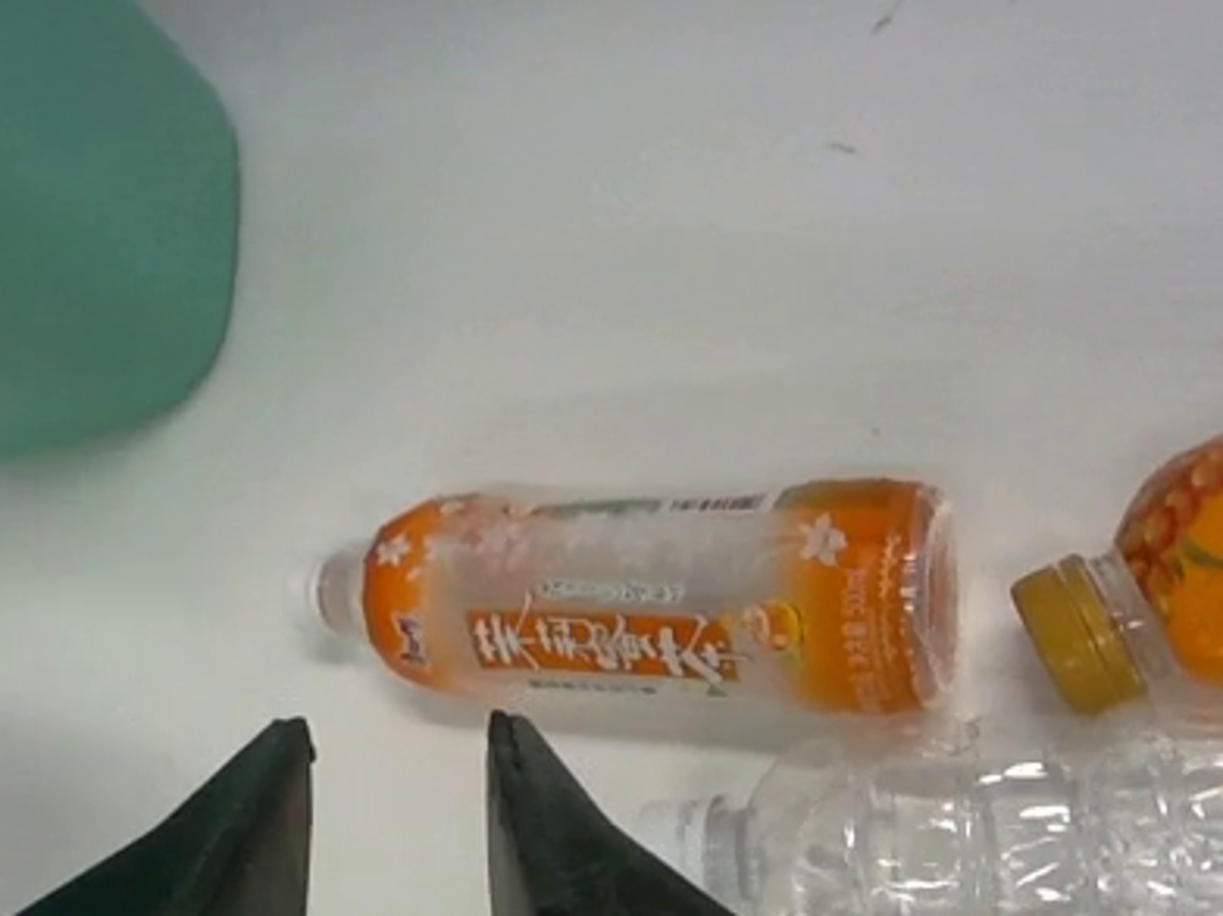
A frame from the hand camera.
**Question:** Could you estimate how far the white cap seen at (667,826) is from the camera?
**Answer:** about 0.335 meters

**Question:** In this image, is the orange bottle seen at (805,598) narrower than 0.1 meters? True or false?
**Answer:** true

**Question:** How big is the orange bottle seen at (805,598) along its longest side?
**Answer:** about 0.210 meters

